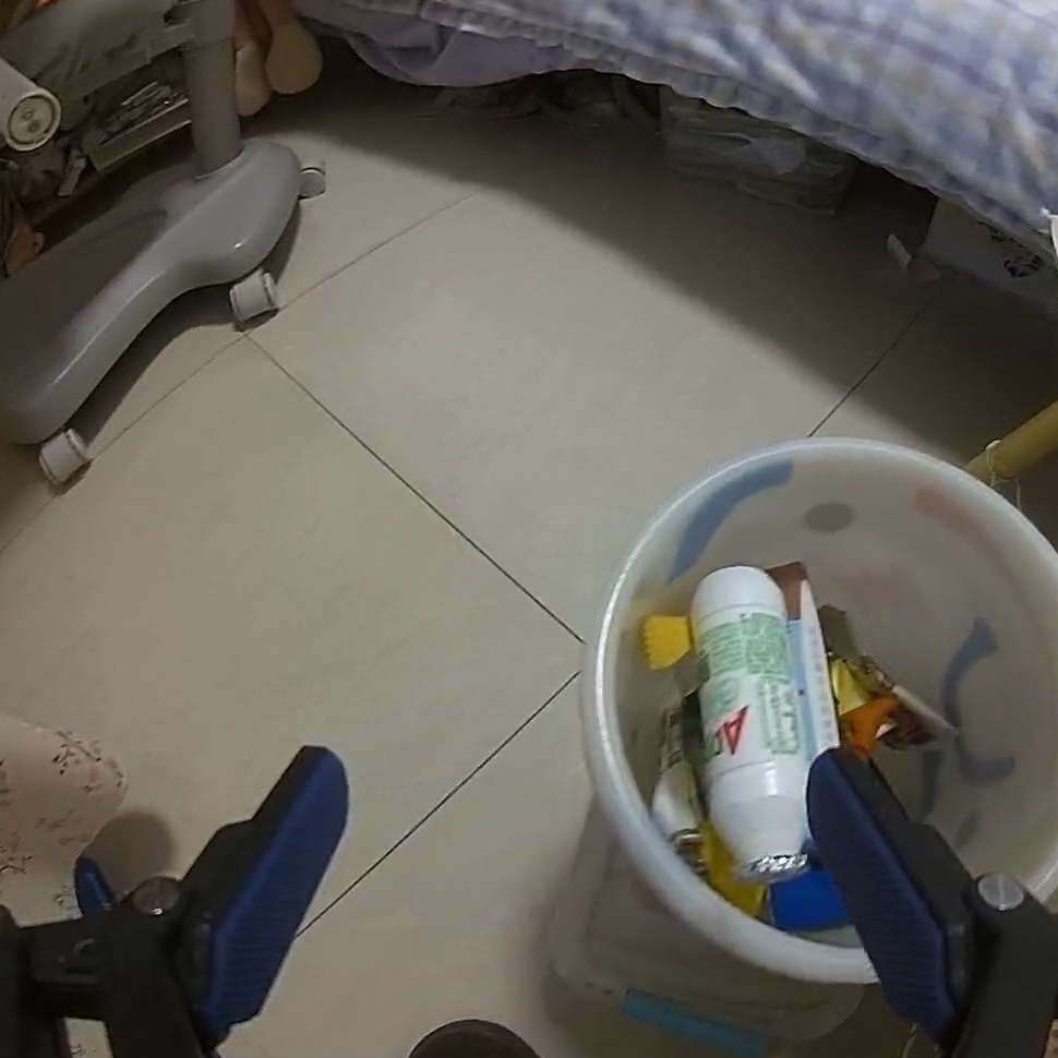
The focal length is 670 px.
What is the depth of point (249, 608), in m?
0.549
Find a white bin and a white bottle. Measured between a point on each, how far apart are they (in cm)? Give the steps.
White bin: pixel (957, 597), depth: about 25.3 cm
White bottle: pixel (756, 764), depth: about 20.6 cm
Offset in the image plane: about 11.6 cm
Depth offset = 25.3 - 20.6 = 4.7 cm
Straight-line distance = sqrt(offset in the image plane^2 + depth offset^2) = sqrt(11.6^2 + 4.7^2) = 12.5 cm
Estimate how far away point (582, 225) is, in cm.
78.0
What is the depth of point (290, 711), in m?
0.506
